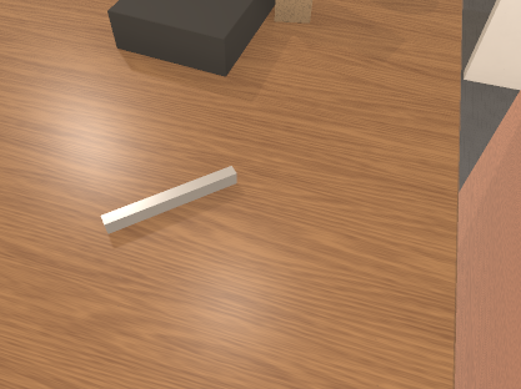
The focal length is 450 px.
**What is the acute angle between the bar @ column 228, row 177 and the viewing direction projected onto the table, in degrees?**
roughly 60 deg

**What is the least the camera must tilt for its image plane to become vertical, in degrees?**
roughly 53 deg

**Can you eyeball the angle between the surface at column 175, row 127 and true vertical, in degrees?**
roughly 90 deg

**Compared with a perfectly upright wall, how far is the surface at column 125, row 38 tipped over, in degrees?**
roughly 0 deg

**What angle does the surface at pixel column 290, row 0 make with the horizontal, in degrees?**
roughly 90 deg

